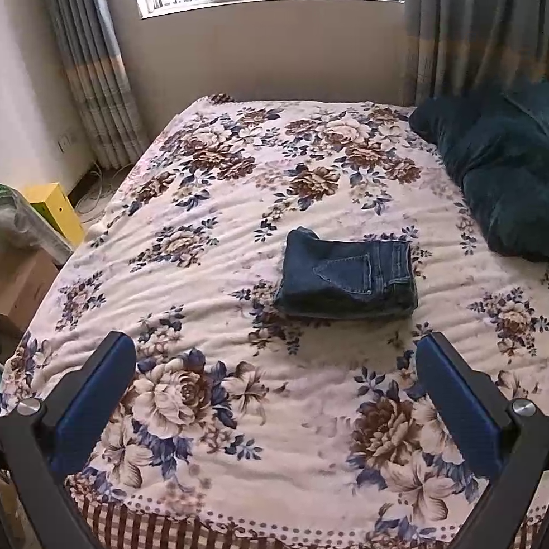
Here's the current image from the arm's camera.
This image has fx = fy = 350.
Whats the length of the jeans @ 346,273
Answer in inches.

11.1 inches.

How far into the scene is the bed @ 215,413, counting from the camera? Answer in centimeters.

60.9 centimeters.

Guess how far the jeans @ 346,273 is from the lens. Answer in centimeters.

70.9 centimeters.

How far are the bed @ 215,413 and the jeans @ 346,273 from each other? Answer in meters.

0.395 meters.

